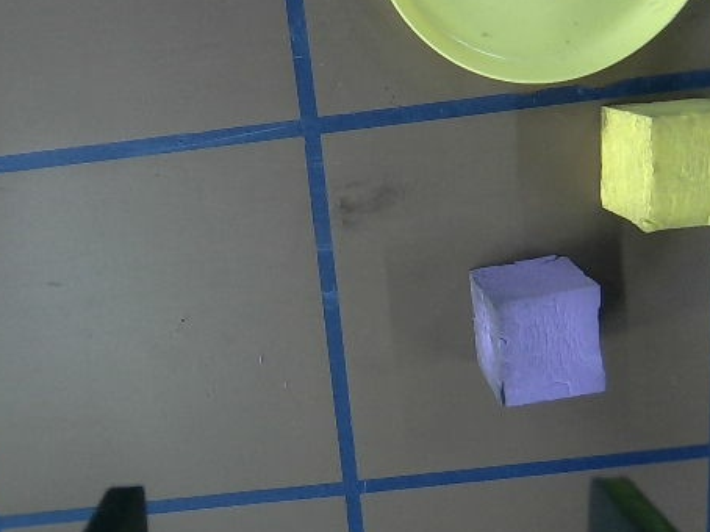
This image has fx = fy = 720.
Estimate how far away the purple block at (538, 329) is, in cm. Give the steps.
True size: about 8.0 cm
Edges: (532, 260), (545, 399)
Size in pixels = sqrt((545 - 532)^2 + (399 - 260)^2) = 140 px
Distance = focal length * true size / size in pixels = 720 * 8.0 / 140 = 41.1 cm
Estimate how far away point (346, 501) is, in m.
0.481
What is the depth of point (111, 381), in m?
0.459
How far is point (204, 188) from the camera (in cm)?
42.7
